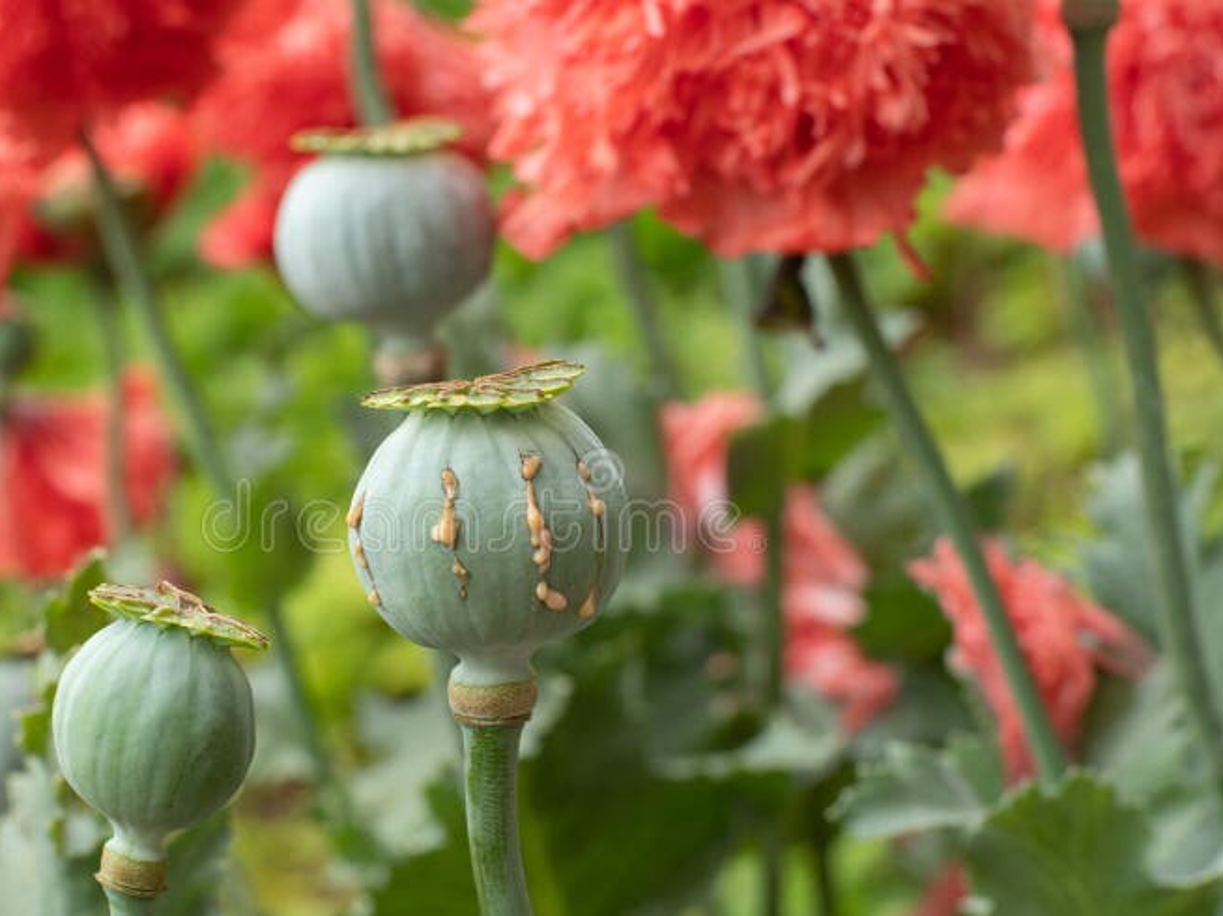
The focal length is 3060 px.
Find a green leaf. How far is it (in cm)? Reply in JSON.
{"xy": [922, 789], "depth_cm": 62.7}
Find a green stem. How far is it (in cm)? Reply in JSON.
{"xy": [952, 516], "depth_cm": 58.9}
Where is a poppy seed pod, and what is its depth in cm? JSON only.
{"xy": [490, 522], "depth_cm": 45.5}
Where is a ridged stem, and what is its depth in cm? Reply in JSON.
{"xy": [182, 397], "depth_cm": 73.5}
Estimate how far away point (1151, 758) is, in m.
0.656
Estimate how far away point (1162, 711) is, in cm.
66.5
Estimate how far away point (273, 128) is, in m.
0.780
